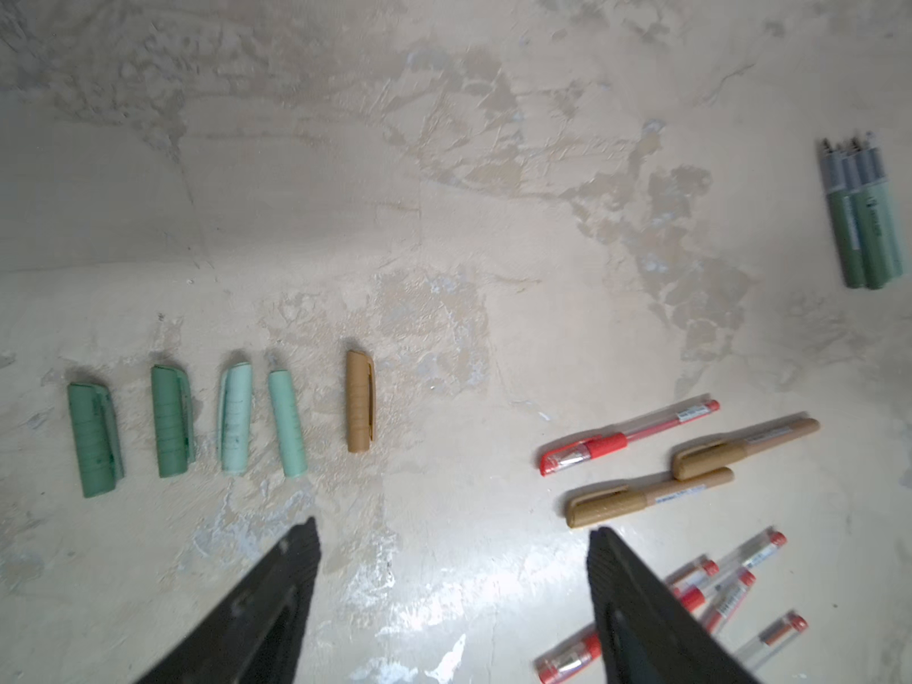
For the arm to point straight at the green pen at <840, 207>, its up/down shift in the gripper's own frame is 2.9 cm up.
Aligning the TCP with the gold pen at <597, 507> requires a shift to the right.
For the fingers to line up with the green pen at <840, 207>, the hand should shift 33.8 cm right.
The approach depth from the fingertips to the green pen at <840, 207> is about 27.1 cm.
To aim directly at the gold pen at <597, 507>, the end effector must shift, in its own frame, down.
